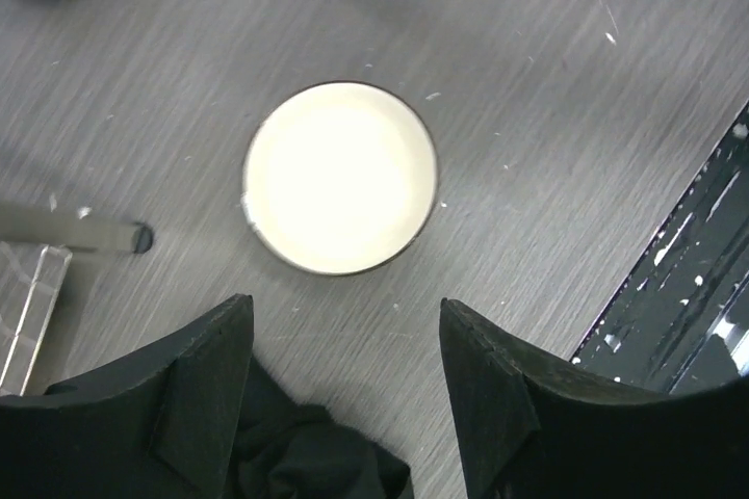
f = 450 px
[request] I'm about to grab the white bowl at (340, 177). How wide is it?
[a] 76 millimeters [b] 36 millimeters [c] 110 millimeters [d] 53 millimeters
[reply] [c] 110 millimeters
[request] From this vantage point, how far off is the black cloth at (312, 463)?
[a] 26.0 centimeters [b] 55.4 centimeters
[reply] [a] 26.0 centimeters
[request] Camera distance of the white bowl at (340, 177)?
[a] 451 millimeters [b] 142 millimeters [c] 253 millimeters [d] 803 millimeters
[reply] [c] 253 millimeters
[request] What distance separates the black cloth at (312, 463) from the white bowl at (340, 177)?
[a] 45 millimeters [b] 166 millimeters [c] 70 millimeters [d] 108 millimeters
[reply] [b] 166 millimeters
